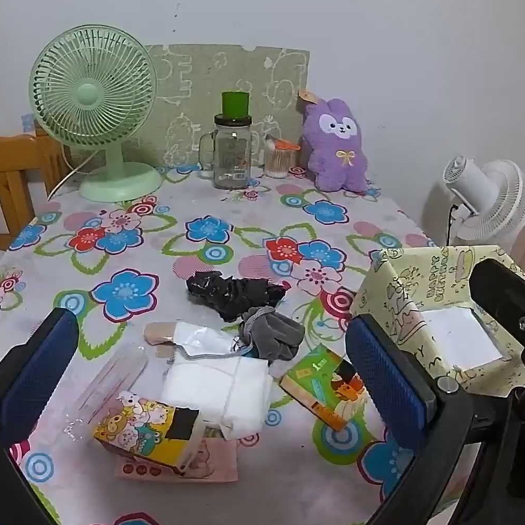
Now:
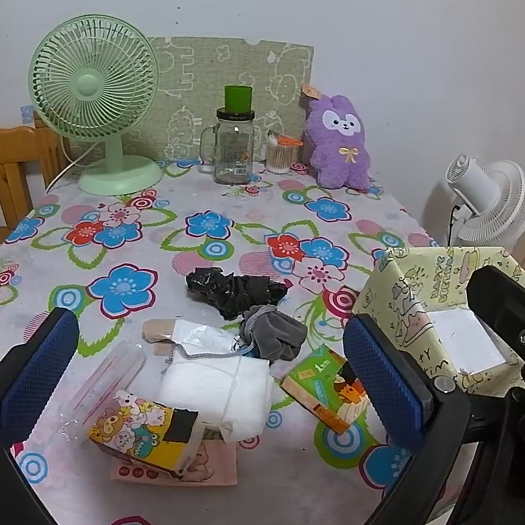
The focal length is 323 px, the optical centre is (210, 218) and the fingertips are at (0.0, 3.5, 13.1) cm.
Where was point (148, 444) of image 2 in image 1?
[150, 441]
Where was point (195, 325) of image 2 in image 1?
[195, 327]
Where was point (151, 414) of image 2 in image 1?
[154, 413]
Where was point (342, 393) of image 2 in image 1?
[339, 391]
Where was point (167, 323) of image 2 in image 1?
[168, 325]
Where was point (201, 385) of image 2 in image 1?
[202, 385]
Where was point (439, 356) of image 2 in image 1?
[432, 353]
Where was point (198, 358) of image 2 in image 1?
[199, 358]
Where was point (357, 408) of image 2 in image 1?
[354, 406]
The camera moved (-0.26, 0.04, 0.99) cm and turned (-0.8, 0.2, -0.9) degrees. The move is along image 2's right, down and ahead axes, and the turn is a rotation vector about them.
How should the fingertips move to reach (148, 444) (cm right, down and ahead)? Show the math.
Same point in image 1: (150, 441)
Lens distortion: too large to triangulate
Depth by eye: about 17.5 cm
Right of the camera: about -4.2 cm
Down from the camera: about 15.1 cm
Offset = (right, down, depth) - fingertips = (-4.2, 15.1, 17.5) - (0.0, 3.5, 13.1) = (-4.2, 11.6, 4.4) cm
Between the fingers? no
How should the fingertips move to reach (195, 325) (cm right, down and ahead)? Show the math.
Same point in image 1: (195, 327)
Lens distortion: small
Corrected for the turn = (195, 327) rotated by (0.8, -0.2, 0.9) degrees = (192, 322)
Shift in x = 192 - 195 = -3 px, too small to triangulate
Depth by eye: about 29.5 cm
Right of the camera: about -1.4 cm
Down from the camera: about 10.1 cm
Offset = (right, down, depth) - fingertips = (-1.4, 10.1, 29.5) - (0.0, 3.5, 13.1) = (-1.4, 6.6, 16.4) cm
Between the fingers? no
